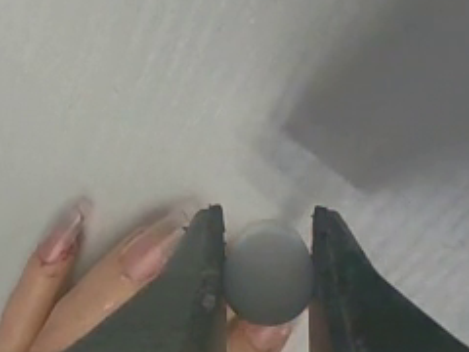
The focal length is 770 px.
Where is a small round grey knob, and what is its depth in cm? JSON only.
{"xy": [266, 261], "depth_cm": 12.8}
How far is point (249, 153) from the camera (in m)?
0.16
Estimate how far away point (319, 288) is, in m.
0.10
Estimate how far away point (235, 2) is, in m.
0.14
